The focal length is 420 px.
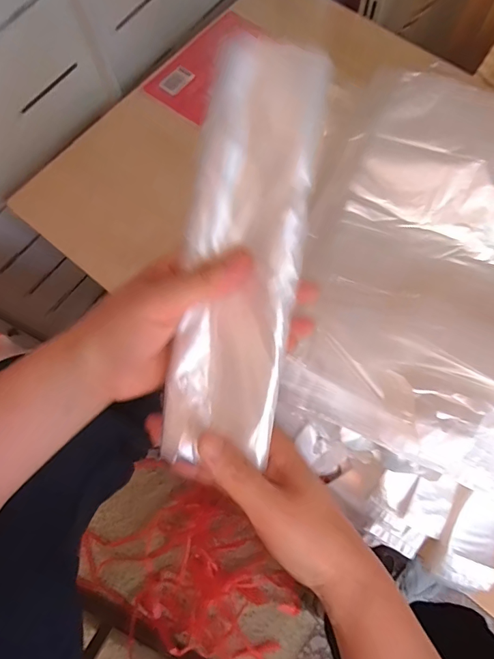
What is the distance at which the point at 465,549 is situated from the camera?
34.4 cm

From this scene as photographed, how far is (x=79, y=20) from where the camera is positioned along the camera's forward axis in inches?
18.04

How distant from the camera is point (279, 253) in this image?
23.0 centimetres

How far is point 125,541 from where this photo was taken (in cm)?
72.7

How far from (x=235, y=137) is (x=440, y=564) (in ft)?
1.20

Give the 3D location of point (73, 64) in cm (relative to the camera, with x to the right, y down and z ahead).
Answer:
(-20.2, -30.8, 48.4)

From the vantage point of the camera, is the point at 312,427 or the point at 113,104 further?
the point at 113,104

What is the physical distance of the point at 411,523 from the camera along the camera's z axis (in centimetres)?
35.3

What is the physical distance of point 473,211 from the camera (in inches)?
13.73

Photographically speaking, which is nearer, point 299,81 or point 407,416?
point 299,81

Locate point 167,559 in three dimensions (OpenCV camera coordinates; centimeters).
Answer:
(-13.6, 39.2, 71.2)

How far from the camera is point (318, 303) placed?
316 millimetres

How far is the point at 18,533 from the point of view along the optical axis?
44.7 centimetres

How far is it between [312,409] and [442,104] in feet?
0.90

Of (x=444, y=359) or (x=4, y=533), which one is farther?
(x=4, y=533)

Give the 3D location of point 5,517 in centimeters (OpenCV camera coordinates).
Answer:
(-25.4, 19.8, 43.9)

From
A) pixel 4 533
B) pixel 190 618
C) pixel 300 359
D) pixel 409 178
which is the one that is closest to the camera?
pixel 300 359

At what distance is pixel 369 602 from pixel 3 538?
390 mm

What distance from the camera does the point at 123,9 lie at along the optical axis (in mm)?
497

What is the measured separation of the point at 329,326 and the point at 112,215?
1.525ft

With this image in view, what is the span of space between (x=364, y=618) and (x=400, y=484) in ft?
0.45

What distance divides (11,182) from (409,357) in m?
0.50

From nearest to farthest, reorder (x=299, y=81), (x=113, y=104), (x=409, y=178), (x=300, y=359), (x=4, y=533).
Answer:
(x=299, y=81)
(x=300, y=359)
(x=409, y=178)
(x=4, y=533)
(x=113, y=104)
